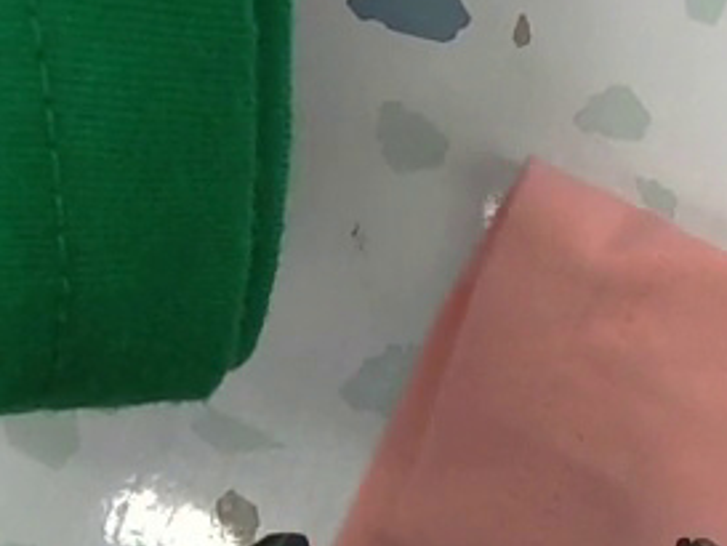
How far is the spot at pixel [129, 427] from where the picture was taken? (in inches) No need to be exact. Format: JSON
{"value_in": 7}
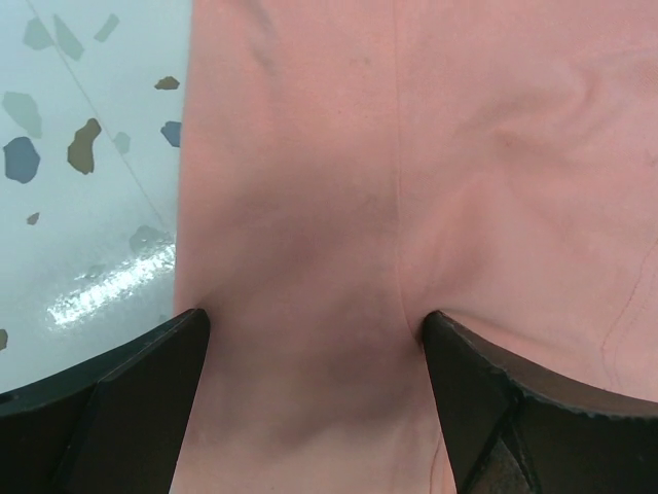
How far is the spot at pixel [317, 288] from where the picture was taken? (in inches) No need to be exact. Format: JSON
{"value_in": 6}
